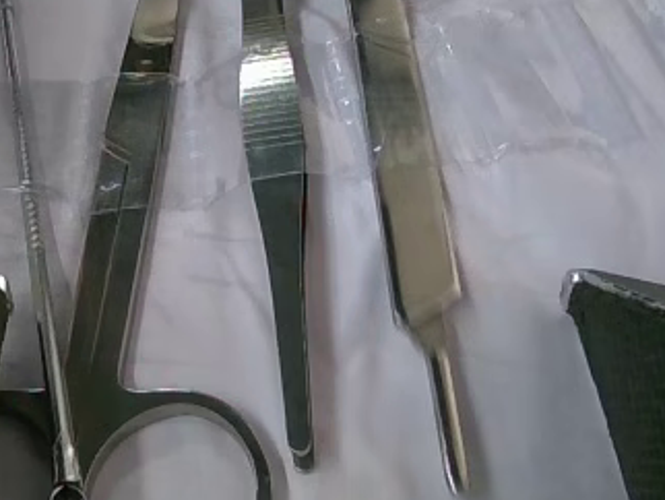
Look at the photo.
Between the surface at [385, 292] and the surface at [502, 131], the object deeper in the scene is the surface at [502, 131].
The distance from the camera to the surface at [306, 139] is 12.5 cm.
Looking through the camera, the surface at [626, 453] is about 9.3 cm away.
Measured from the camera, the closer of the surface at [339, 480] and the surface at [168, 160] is the surface at [339, 480].
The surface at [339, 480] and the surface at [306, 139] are 5.5 cm apart.
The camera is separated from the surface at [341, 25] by 14.6 cm.
